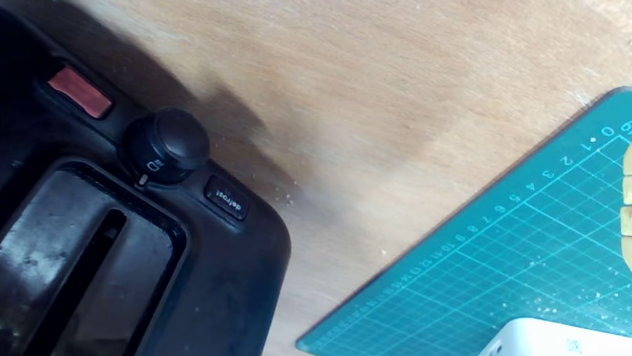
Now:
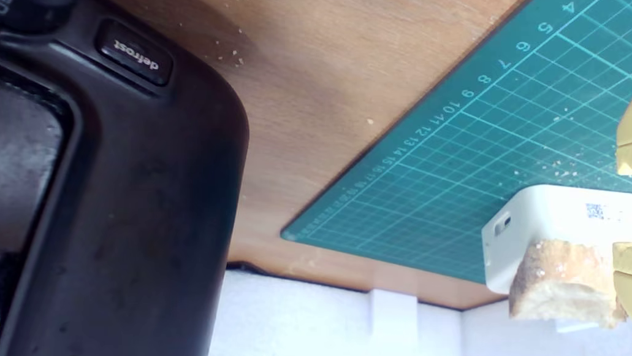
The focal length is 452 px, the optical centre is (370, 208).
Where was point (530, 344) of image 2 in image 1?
out of view
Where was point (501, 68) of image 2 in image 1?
[484, 222]
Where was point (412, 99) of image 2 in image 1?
[418, 238]
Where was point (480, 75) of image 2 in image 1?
[469, 225]
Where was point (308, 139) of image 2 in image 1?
[332, 262]
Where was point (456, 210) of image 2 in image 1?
[455, 335]
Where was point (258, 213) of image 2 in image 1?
[280, 322]
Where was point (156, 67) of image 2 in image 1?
[239, 208]
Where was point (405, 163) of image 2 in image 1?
[410, 288]
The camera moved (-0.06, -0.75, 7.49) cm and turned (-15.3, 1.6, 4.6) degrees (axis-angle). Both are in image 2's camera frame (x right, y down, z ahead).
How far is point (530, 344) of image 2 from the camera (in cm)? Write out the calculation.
In image 1: out of view, so can't triangulate
Depth ≈ 61.0 cm
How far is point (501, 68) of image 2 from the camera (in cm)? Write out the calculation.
In image 1: (484, 222)
Lens distortion: small
Without the rotation = (484, 222) rotated by (15.3, -1.6, -4.6) degrees = (470, 91)
Parallax in x = 470 - 501 = -31 px
Pixels from centre = 470 - 370 = 100 px
Depth = (focal length · move right - pixels from centre · move ahead) / parallax = (452 · (-0.06) - 100 · 7.49) / (-31) = (-27.12 - 749) / (-31) = -776.12 / (-31) = 25.0 cm
